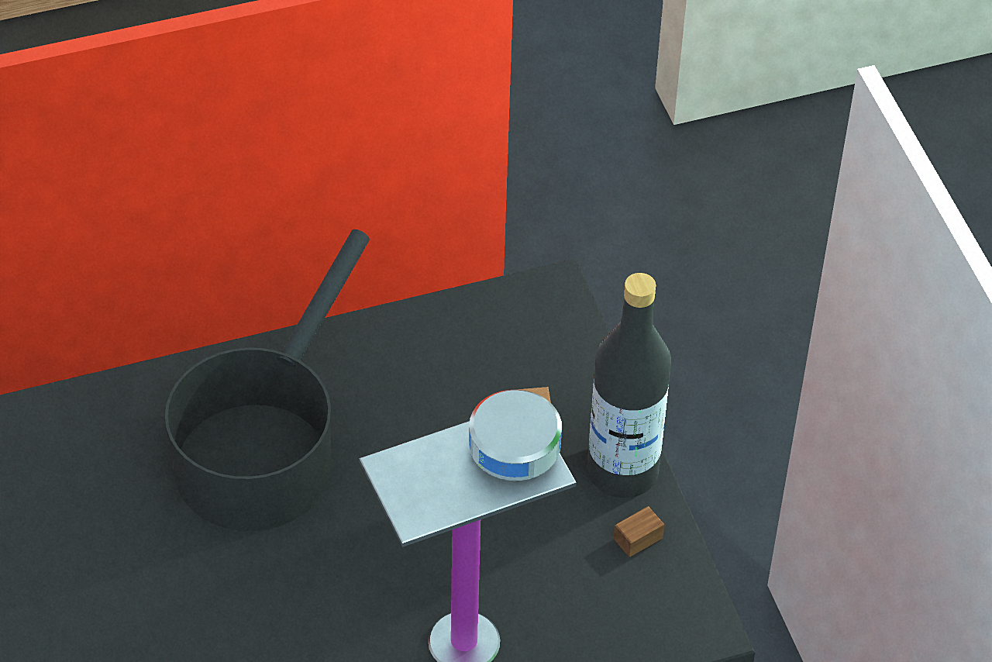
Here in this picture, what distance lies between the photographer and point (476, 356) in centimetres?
294.3

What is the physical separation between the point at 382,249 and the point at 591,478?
2.022ft

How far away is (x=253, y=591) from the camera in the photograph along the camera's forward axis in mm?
2744

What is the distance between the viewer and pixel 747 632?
12.117 ft

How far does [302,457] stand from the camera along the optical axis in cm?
273.4

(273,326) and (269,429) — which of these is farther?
(273,326)

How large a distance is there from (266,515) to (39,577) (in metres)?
0.238

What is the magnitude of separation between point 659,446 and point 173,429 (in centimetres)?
50.5

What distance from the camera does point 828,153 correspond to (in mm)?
4264

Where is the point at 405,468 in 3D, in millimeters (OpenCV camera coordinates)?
(-83, 126, 2479)

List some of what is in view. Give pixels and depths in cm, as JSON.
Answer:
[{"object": "block", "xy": [638, 531], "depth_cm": 276.7}, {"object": "bottle", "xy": [629, 398], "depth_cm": 269.5}]

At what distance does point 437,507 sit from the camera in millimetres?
2452

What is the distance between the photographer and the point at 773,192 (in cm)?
420.9

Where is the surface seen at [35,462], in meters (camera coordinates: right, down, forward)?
(-0.485, 0.138, 2.841)

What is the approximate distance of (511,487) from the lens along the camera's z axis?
2468 mm

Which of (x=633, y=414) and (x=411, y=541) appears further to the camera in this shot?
(x=633, y=414)

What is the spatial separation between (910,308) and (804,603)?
2.423 feet
